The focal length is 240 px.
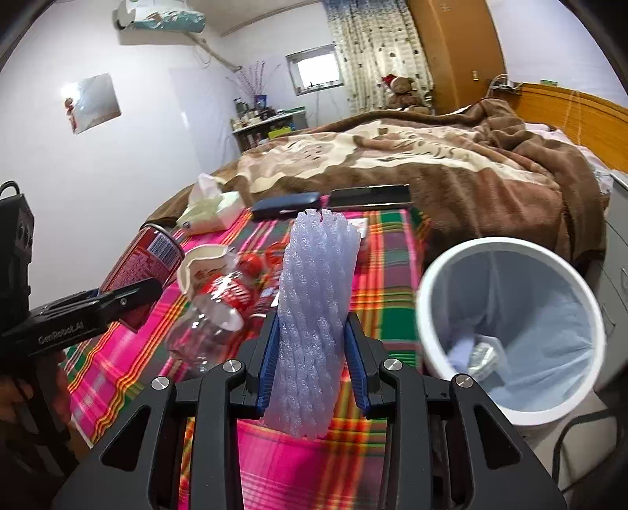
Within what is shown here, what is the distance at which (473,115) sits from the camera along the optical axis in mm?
1022

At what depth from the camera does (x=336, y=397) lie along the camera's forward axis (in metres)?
0.104

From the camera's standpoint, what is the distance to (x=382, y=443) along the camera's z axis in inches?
5.11

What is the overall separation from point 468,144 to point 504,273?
2.651ft

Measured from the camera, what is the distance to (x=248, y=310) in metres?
0.241

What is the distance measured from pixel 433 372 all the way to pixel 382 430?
0.061 m

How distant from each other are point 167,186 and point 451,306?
191.2 cm

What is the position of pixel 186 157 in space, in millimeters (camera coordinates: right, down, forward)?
(-1021, -870, 1722)

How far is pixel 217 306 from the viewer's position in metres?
0.220

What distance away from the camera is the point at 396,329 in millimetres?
208

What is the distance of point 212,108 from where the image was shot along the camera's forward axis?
1.947 m

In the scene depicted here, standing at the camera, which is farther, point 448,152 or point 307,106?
point 307,106

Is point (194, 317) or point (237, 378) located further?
point (194, 317)

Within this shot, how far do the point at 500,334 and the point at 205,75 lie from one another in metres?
2.836

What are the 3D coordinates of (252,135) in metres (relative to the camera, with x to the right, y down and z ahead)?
(-0.609, -1.389, 2.382)

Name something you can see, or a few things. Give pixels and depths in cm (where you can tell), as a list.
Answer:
- crushed clear plastic bottle (212,310)
- white bin (435,341): 17.6 cm

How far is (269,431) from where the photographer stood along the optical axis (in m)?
0.157

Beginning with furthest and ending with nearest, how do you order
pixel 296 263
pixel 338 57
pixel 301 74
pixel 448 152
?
pixel 301 74, pixel 338 57, pixel 448 152, pixel 296 263
